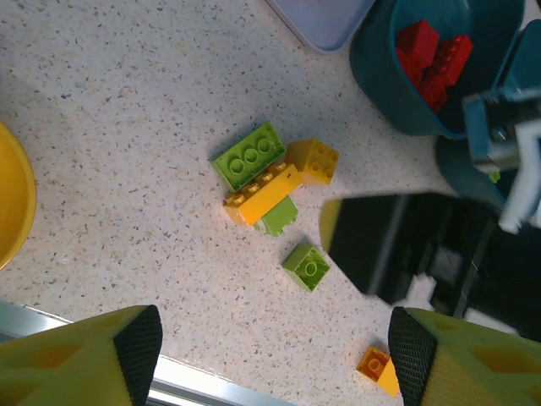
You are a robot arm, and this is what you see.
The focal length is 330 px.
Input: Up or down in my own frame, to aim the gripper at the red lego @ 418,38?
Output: Up
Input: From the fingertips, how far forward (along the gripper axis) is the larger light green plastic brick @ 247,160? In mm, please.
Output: 200 mm
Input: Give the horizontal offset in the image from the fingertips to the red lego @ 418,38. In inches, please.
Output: Right by 5.9 in
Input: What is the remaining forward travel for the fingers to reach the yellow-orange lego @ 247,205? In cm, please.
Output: 16.4 cm
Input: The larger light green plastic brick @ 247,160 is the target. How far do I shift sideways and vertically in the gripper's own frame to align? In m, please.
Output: Left by 0.025 m, then down by 0.023 m
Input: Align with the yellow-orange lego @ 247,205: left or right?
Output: Left
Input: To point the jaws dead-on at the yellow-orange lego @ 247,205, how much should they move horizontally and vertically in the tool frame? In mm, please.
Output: Left by 23 mm, then down by 47 mm
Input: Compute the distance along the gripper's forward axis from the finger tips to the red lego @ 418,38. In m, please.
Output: 0.325 m
